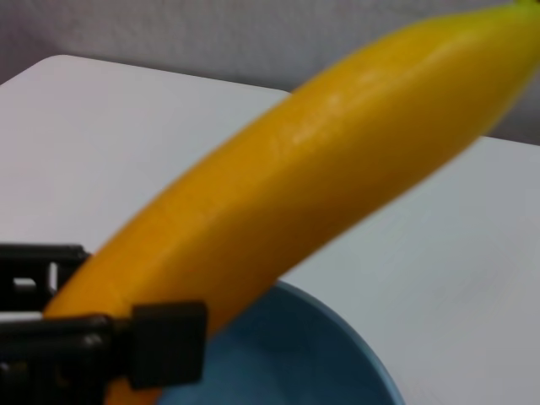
The point at (35, 174) and the point at (380, 270): which is further from the camera? The point at (35, 174) is farther.
The point at (89, 197) and the point at (264, 28): which is further from the camera? The point at (264, 28) is farther.
The point at (230, 42) and the point at (326, 270): which is further from the camera? The point at (230, 42) is farther.
